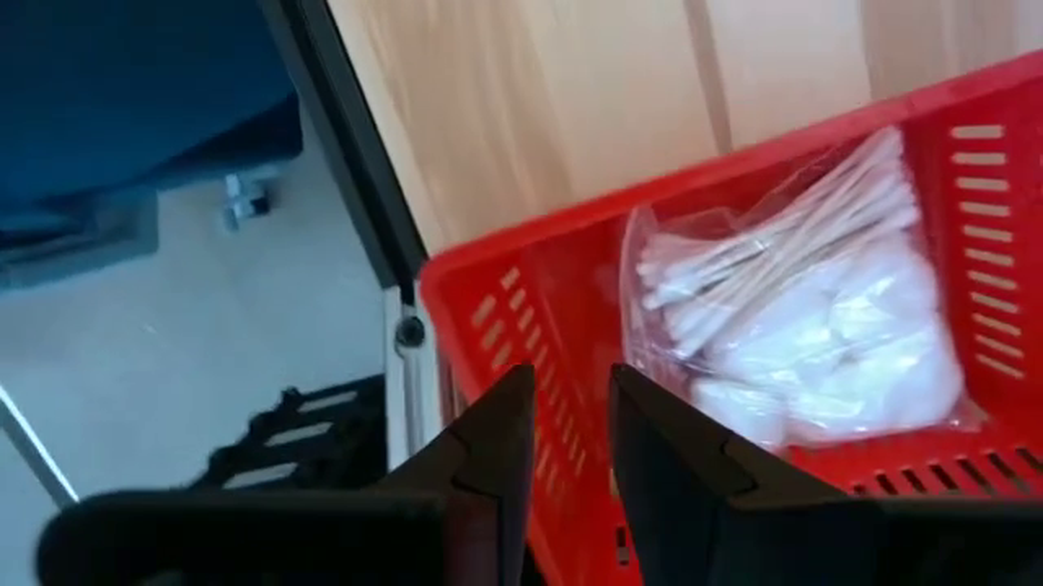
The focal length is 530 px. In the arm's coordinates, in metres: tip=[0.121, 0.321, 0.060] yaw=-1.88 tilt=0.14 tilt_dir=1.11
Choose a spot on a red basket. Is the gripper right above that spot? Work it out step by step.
Red basket: at (538, 326)
Spot straight below the gripper: (583, 285)
Offset right in the picture ≈ -0.012 m
Offset up in the picture ≈ -0.010 m
Picture right, in the arm's axes = (cos(yaw), sin(yaw)) = (cos(-1.88), sin(-1.88)) = (-0.304, -0.953)
Picture up, in the arm's axes = (-sin(yaw), cos(yaw)) = (0.953, -0.304)
Move = offset right × picture right + offset up × picture up = -0.012 × (-0.304, -0.953) + (-0.010) × (0.953, -0.304) = (-0.006, 0.014) m
New position = tip + move = (0.121, 0.321) + (-0.006, 0.014) = (0.115, 0.335) m
Length of the move = √((-0.006)² + 0.014²) = 0.015 m
Lined up (within 0.02 m)? 0.015 < 0.02, so yes
